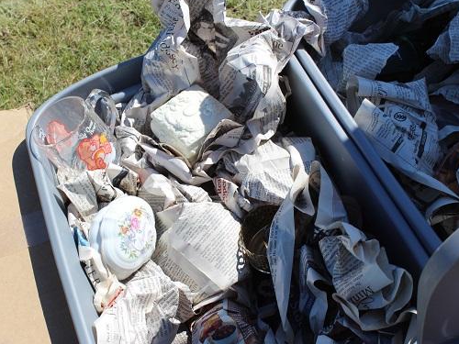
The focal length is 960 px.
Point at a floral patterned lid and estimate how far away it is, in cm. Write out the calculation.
Pixel: (124, 235)
Edge pixels: (119, 279), (128, 195)
Size in the image = √((128 - 119)² + (279 - 195)²) = 84 px
Actual size ≈ 10.5 cm
Depth = focal length · actual size / size in the image = 960 · 10.5 / 84 = 120.0 cm
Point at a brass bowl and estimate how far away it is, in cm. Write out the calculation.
Pixel: (257, 236)
Edge pixels: (253, 267), (260, 206)
Size in the image = √((260 - 253)² + (267 - 206)²) = 61 px
Actual size ≈ 7.7 cm
Depth = focal length · actual size / size in the image = 960 · 7.7 / 61 = 121.2 cm
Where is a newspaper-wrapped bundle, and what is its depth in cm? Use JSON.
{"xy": [141, 319], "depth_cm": 114.9}
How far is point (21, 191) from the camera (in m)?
1.317
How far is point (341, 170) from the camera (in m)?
1.207
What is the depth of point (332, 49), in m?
1.379
